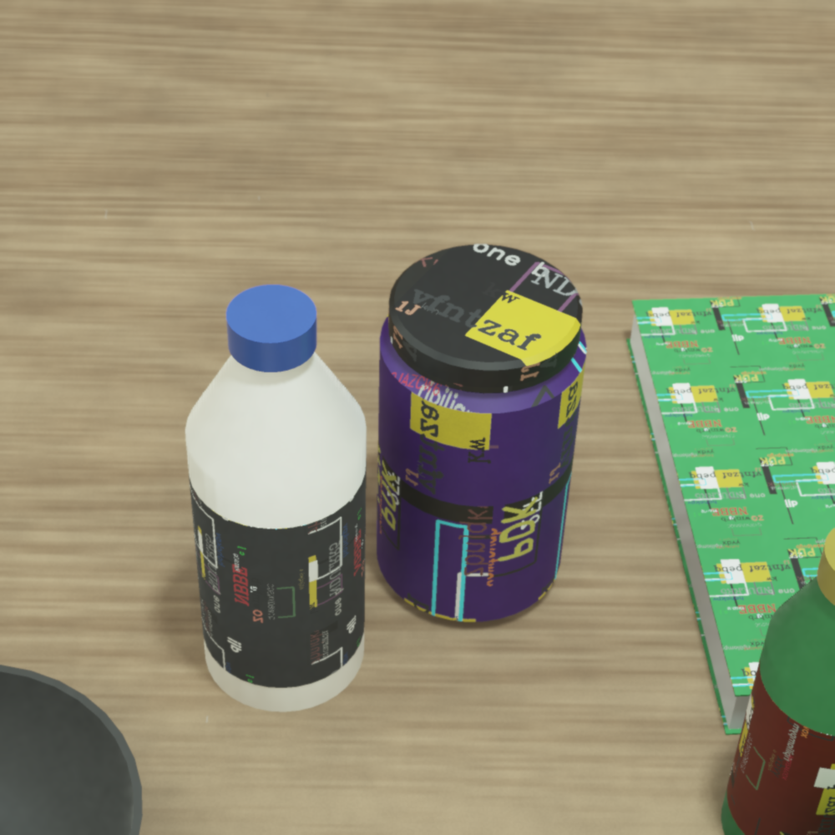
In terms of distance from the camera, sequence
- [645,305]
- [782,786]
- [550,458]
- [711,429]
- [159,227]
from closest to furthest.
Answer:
[782,786] < [550,458] < [711,429] < [645,305] < [159,227]

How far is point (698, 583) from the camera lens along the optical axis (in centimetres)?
72.1

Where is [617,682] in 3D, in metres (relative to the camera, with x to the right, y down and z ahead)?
(0.079, 0.105, 0.696)

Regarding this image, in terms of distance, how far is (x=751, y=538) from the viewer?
2.360ft

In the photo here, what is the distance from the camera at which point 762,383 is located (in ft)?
2.586

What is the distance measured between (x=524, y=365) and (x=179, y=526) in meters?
0.201

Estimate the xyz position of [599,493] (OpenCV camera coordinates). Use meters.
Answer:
(0.080, 0.034, 0.771)

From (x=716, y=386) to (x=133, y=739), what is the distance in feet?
0.990

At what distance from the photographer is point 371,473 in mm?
776

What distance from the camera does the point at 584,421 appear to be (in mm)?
804

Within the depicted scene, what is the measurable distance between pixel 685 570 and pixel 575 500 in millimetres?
60

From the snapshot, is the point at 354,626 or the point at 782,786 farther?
the point at 354,626

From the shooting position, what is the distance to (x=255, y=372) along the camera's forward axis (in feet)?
1.921

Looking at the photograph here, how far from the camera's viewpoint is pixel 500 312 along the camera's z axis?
0.638 meters

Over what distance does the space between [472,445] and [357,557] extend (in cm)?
6.0

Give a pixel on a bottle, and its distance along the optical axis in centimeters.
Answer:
[279,510], 60.3 centimeters

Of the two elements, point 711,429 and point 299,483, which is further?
point 711,429

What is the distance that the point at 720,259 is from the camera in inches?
35.17
